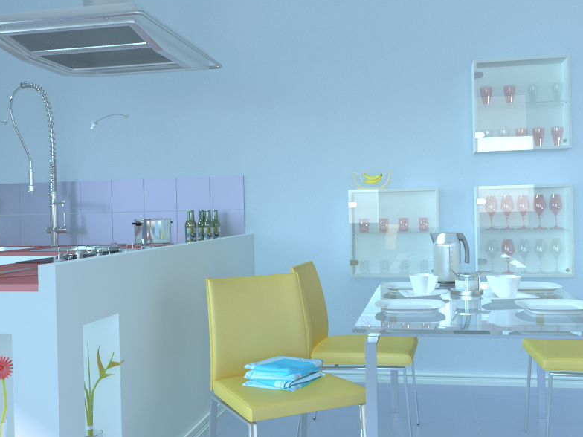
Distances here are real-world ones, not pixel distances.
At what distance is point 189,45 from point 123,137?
1.29m

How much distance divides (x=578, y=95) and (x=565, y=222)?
25.9 inches

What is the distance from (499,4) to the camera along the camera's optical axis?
335 cm

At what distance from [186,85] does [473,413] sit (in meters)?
2.27

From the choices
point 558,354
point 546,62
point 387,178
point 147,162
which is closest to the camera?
point 558,354

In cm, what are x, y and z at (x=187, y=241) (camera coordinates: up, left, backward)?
(-12, 54, -343)

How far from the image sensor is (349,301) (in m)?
3.53

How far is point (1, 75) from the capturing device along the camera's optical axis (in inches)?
155

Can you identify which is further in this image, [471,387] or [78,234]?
[78,234]

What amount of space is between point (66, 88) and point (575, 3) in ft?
9.19

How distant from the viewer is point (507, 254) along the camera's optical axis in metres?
3.21

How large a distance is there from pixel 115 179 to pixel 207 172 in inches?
21.7

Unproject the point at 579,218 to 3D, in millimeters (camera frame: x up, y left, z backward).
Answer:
(-2, -1443, -3287)

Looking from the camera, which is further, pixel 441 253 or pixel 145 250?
pixel 441 253

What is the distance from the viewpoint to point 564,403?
305cm

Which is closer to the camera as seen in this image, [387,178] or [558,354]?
[558,354]

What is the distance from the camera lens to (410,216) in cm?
330

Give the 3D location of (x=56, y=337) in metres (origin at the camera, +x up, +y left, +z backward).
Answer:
(-0.31, 0.60, -1.70)

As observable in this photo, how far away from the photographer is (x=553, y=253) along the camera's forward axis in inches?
125

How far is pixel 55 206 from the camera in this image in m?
3.71

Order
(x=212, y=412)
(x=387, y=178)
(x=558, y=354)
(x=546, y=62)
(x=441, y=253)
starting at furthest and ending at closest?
(x=387, y=178), (x=546, y=62), (x=441, y=253), (x=558, y=354), (x=212, y=412)

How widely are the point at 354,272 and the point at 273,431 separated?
943 mm

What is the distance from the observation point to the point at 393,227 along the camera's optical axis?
332 centimetres
